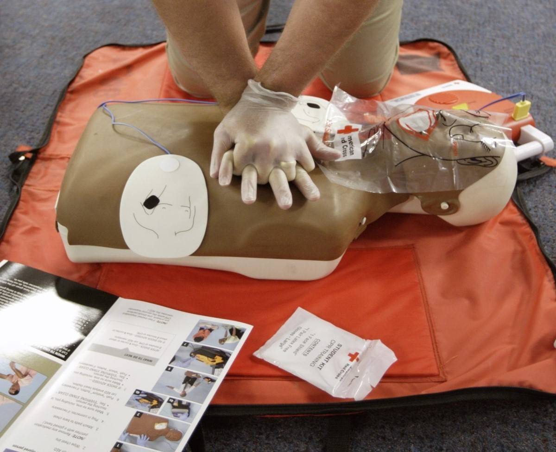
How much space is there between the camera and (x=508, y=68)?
55.9 inches

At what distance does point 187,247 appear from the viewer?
0.82 m

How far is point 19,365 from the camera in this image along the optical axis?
0.74 meters

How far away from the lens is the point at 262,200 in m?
0.79

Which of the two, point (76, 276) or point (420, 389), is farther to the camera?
point (76, 276)

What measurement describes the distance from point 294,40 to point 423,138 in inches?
10.5

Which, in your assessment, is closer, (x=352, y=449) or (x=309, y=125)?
(x=352, y=449)

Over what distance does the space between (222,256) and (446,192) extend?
15.4 inches

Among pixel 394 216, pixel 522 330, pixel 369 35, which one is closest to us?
pixel 522 330

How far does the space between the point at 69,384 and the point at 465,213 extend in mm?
693

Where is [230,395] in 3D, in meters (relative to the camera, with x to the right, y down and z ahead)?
(-0.07, 0.25, 0.76)

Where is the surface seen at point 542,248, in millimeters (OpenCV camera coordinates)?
(473, 41, 915)

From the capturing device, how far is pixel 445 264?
91 centimetres

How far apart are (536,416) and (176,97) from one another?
39.4 inches

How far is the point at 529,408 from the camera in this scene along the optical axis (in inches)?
30.5

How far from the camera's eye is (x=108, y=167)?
0.83 m

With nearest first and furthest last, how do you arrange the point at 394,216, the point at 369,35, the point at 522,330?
the point at 522,330 < the point at 394,216 < the point at 369,35

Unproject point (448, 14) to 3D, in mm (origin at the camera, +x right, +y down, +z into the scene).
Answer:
(546, -678, 1642)

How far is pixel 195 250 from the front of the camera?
822 mm

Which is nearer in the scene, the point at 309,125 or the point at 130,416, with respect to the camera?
the point at 130,416

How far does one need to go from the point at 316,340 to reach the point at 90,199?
1.38 ft

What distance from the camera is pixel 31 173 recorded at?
110 cm

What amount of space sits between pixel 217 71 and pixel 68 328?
0.47 m
